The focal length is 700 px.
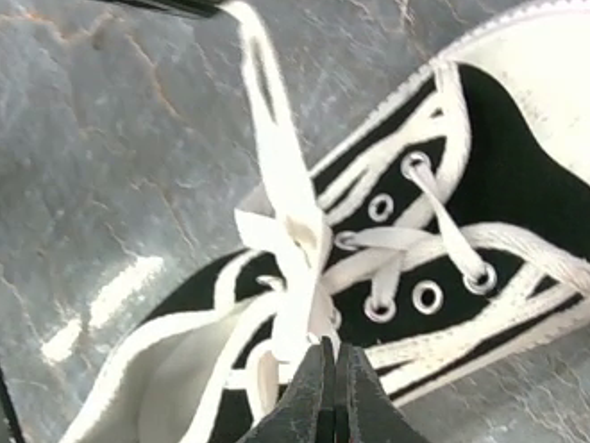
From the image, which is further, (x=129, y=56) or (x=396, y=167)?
(x=129, y=56)

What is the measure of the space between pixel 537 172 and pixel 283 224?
0.224 ft

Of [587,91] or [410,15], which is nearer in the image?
[587,91]

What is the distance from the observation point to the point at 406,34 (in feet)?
0.84

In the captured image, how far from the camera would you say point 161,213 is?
32.9cm

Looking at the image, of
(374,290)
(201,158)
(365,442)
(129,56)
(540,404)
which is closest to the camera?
(365,442)

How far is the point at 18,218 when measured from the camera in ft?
1.31

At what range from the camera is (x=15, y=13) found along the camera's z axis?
41.5 centimetres

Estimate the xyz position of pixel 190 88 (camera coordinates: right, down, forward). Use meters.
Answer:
(-0.046, -0.060, 0.324)

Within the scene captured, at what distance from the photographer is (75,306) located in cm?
36.4

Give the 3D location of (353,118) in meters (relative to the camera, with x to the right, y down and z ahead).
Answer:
(0.023, -0.039, 0.269)

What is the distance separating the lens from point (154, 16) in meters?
0.34

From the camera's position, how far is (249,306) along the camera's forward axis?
211 millimetres

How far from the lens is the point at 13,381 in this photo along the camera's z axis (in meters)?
0.39

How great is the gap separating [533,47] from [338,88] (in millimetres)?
100

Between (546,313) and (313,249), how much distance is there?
0.06m

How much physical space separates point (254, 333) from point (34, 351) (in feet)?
0.72

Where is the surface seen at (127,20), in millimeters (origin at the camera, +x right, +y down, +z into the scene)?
(-81, -98, 354)

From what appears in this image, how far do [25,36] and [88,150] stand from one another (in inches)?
3.55

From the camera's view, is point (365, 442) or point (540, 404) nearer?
point (365, 442)

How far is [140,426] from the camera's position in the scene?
26.6 centimetres

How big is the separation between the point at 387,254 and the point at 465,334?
0.103 feet

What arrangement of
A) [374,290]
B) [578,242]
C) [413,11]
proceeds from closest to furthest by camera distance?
[578,242] → [374,290] → [413,11]
